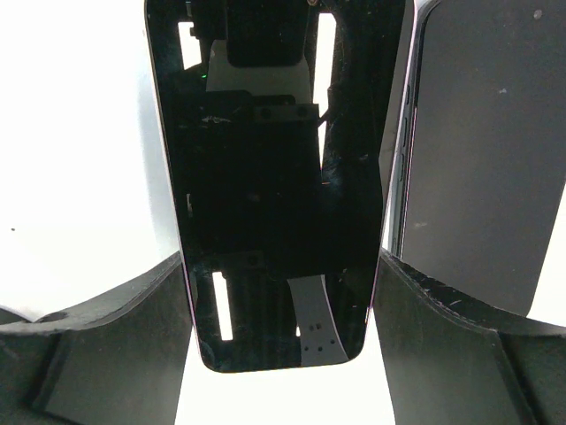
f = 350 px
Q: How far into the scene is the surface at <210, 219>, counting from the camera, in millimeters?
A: The surface at <210, 219> sits about 112 millimeters away.
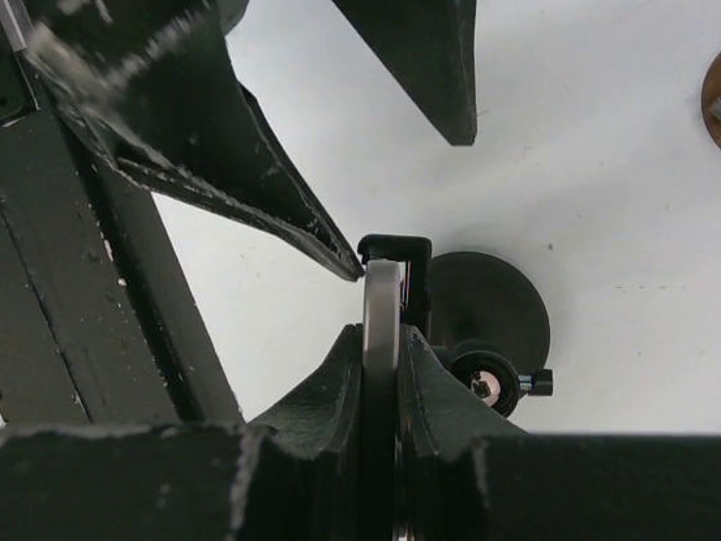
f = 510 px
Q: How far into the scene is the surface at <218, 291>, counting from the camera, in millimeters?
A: The surface at <218, 291> sits about 368 millimeters away.
